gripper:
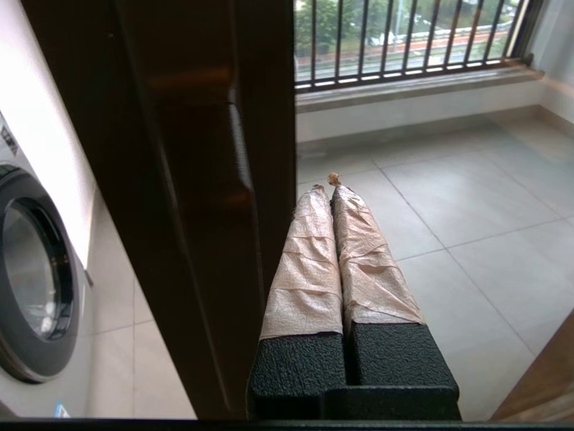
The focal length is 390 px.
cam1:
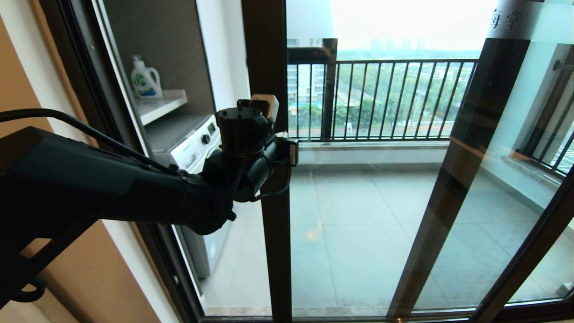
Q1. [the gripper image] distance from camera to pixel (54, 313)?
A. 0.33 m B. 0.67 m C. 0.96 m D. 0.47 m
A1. C

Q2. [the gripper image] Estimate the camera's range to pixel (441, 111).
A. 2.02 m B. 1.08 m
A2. A

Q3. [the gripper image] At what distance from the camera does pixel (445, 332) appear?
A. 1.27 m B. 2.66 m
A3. A

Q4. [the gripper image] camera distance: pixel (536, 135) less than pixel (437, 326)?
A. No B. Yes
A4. A

